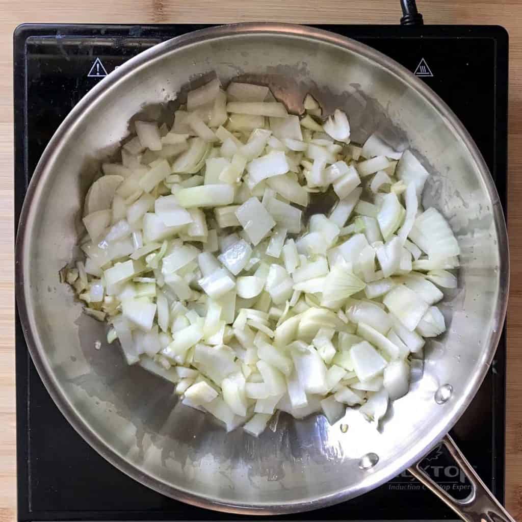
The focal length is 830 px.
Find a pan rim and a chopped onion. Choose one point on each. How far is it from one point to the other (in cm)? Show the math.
Pan rim: pixel (44, 172), depth: about 42.9 cm
Chopped onion: pixel (277, 273), depth: about 48.7 cm
Gap in the image plane: about 13.2 cm
Depth gap = 48.7 - 42.9 = 5.8 cm
Total distance = sqrt(gap in the image plane^2 + depth gap^2) = sqrt(13.2^2 + 5.8^2) = 14.4 cm
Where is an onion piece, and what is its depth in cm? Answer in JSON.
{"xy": [258, 108], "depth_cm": 48.8}
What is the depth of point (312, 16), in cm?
50.7
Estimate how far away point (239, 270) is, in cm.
49.3
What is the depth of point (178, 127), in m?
0.48
